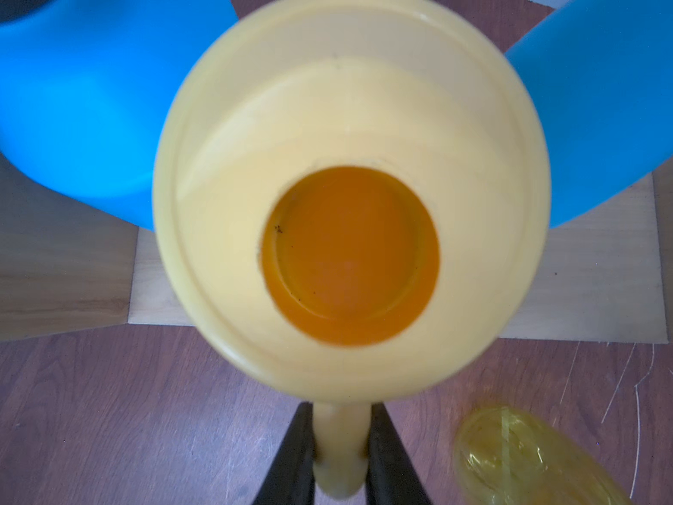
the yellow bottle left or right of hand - Right.
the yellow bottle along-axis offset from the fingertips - 3.2 in.
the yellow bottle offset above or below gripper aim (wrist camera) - Down: 7.0 in.
